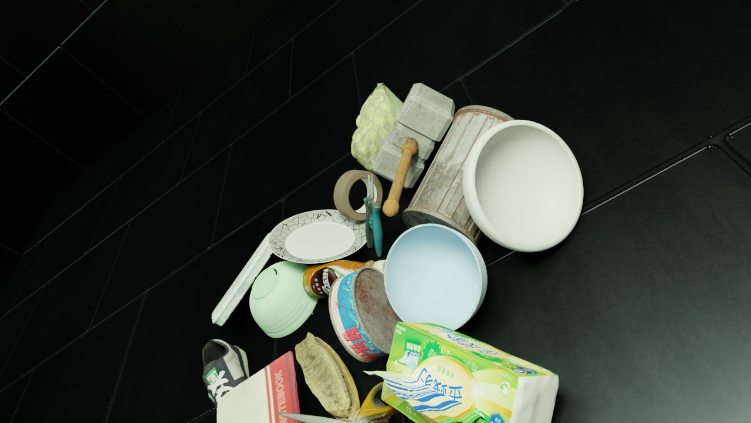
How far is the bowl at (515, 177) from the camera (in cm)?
73.4
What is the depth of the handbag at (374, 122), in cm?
111.1
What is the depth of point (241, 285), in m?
1.070
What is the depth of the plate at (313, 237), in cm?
100.6
